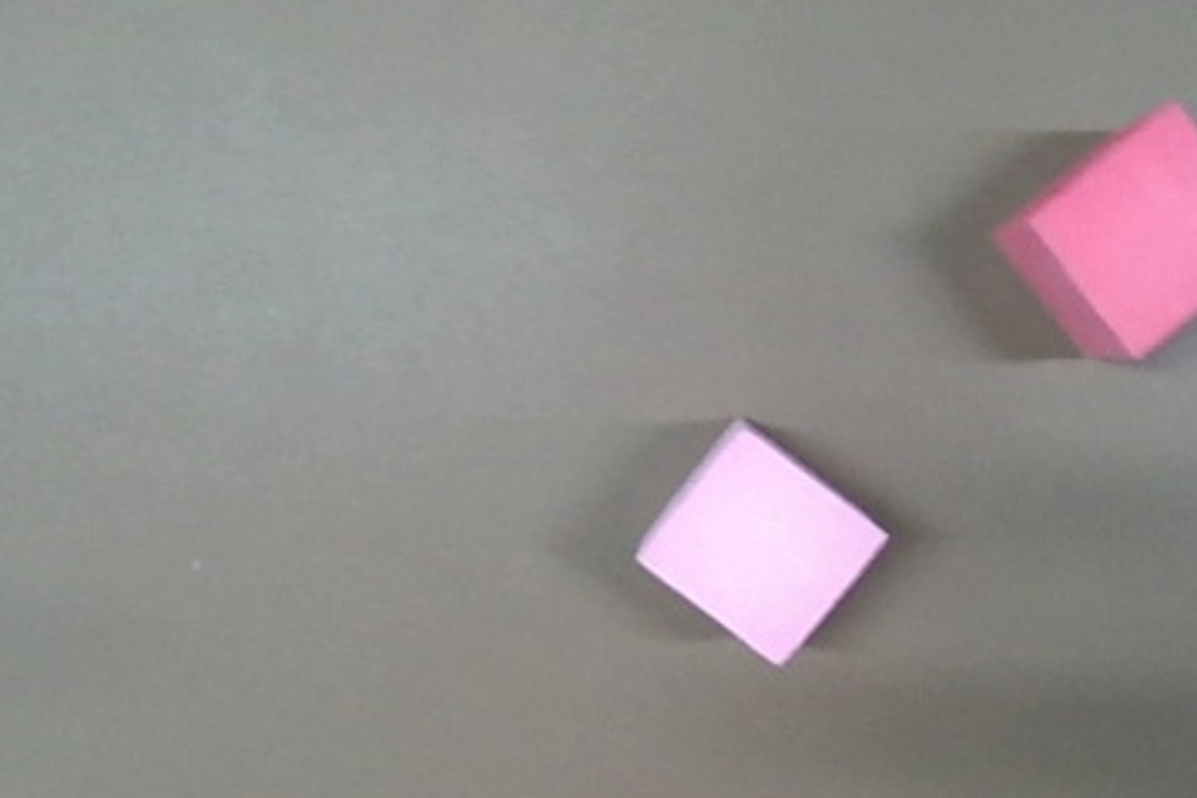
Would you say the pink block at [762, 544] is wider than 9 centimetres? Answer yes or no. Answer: no
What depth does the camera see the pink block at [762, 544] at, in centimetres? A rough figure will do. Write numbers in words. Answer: forty-five centimetres
